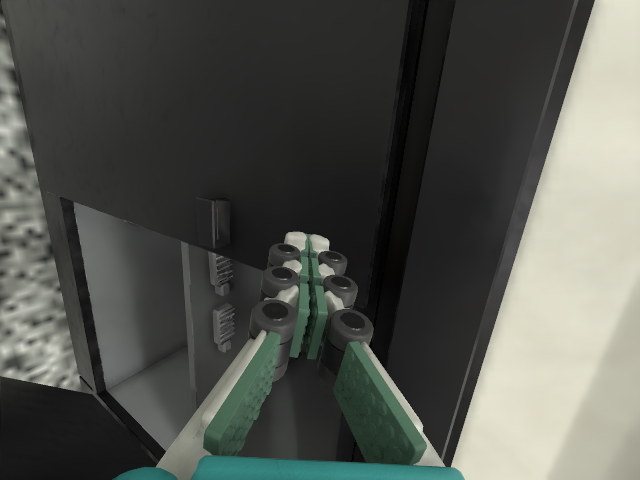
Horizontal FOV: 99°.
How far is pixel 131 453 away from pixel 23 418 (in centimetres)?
20.5

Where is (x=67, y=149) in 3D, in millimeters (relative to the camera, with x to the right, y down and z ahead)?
(-431, -155, 470)

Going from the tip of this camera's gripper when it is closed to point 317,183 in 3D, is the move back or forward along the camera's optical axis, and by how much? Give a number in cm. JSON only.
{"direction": "forward", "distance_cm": 7.7}

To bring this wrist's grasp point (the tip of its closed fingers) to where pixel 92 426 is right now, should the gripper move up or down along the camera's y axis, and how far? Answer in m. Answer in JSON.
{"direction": "down", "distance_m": 0.388}

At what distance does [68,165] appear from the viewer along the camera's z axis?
481mm

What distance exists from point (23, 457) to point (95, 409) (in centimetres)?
29.6

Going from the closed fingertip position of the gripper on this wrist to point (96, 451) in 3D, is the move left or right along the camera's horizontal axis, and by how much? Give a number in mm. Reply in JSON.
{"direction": "left", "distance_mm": 413}

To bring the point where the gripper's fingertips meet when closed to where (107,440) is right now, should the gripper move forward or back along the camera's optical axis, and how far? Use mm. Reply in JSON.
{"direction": "forward", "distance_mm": 424}

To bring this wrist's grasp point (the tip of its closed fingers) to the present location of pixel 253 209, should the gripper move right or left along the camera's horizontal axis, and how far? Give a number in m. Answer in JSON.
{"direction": "left", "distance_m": 0.057}

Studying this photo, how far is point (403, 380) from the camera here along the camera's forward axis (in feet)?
0.647

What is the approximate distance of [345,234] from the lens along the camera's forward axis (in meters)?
0.222

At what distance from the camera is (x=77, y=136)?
440 mm

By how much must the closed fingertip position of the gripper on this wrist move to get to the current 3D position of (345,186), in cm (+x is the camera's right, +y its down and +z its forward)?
(2.8, -5.5, 6.5)

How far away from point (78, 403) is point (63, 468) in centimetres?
27.9

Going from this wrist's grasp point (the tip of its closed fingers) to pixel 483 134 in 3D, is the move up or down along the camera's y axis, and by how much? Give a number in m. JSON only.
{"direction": "up", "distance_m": 0.068}

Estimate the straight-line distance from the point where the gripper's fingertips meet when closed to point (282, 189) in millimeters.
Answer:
116

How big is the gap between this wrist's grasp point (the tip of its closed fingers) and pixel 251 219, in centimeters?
14.3

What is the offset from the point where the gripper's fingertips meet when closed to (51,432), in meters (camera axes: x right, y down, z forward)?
(-0.478, 0.335, 0.349)

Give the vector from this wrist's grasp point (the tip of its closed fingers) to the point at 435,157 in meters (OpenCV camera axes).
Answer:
(0.074, -0.060, 0.008)

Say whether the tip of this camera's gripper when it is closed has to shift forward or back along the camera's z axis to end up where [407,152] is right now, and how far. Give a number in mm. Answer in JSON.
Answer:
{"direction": "forward", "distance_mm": 55}
